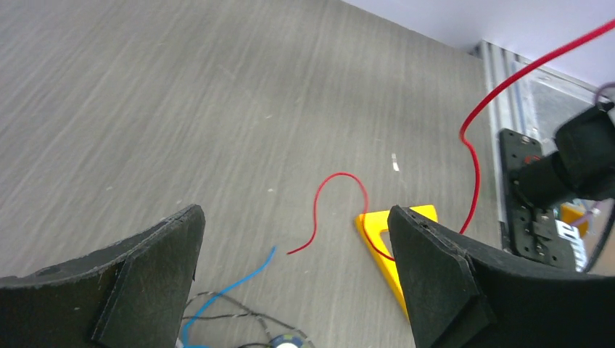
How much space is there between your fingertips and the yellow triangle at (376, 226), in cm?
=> 20.1cm, roughly.
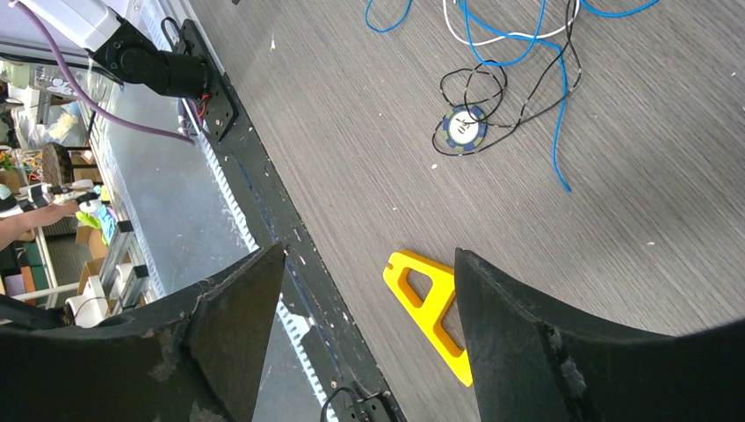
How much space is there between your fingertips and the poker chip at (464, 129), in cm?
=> 20.9cm, roughly.
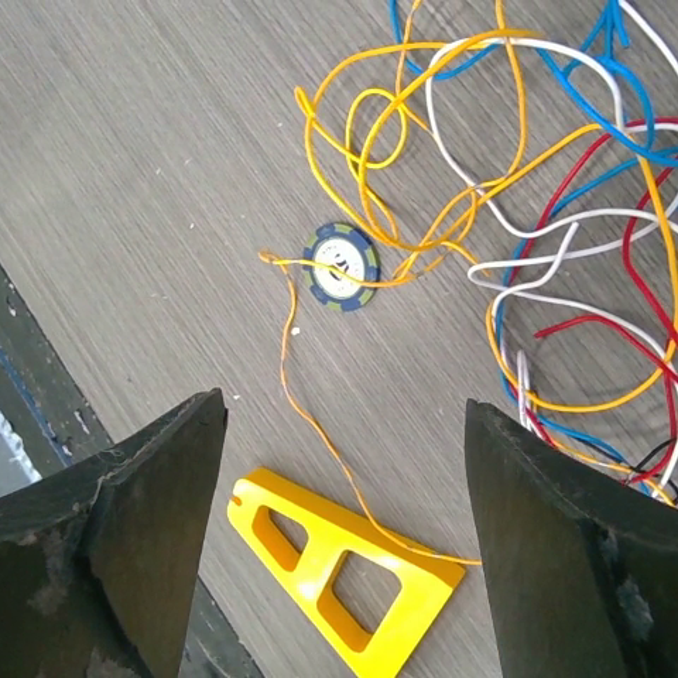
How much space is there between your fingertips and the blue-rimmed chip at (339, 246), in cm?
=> 13.5cm, roughly.
